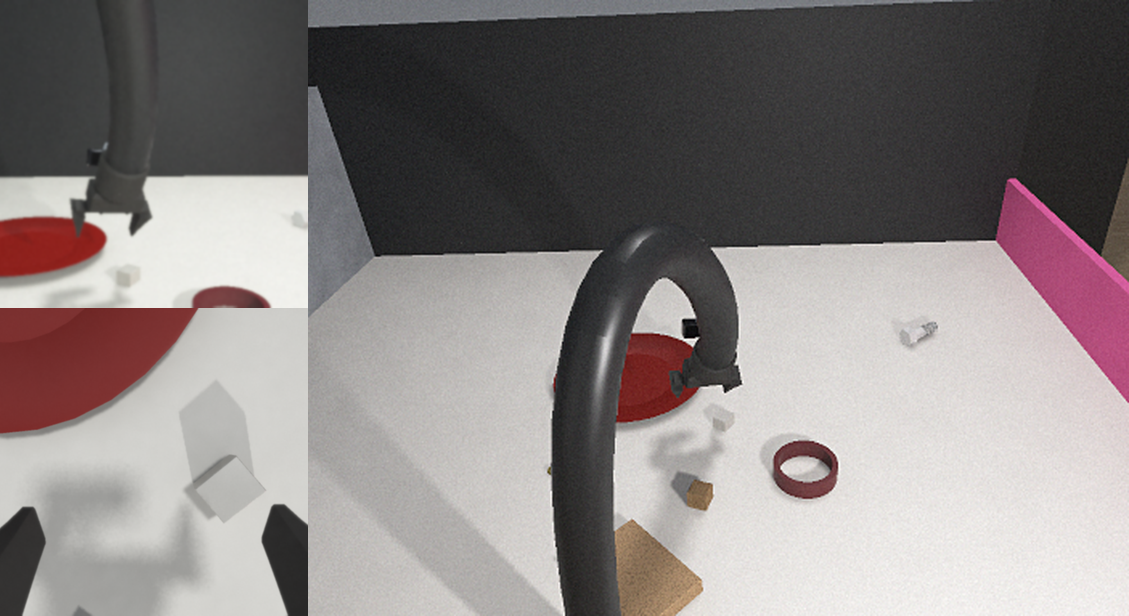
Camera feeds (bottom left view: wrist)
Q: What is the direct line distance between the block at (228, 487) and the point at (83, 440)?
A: 90 mm
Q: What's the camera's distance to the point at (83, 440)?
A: 164 mm
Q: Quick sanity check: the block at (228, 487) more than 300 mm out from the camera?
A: no
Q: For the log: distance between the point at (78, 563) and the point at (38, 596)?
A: 37 mm
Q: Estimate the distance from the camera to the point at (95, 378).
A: 147 mm
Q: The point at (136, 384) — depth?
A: 159 mm
